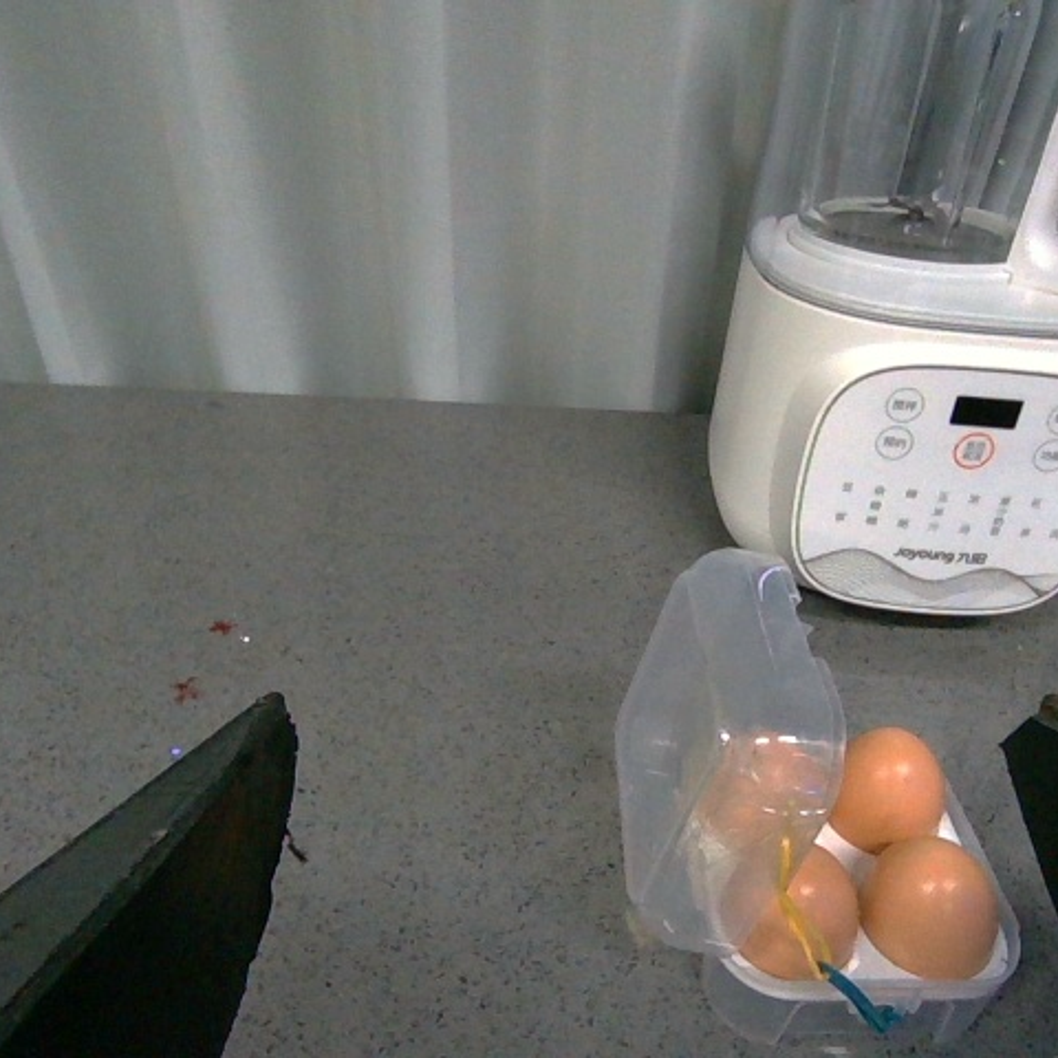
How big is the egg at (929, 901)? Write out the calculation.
True span ≈ 4.2 cm
Endpoints: (929, 838), (929, 977)
Span in pixels = 977 − 838 = 139 px
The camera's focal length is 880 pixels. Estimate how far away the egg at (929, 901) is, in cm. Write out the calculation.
Distance = focal length × true span ÷ span in pixels = 880 × 4.2 ÷ 139 = 26.6 cm
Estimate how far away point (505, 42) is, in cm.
56.9
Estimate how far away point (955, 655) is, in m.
0.460
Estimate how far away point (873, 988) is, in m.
0.255
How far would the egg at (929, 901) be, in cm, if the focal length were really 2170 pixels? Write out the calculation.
Distance = focal length × true span ÷ span in pixels = 2170 × 4.2 ÷ 139 = 65.6 cm
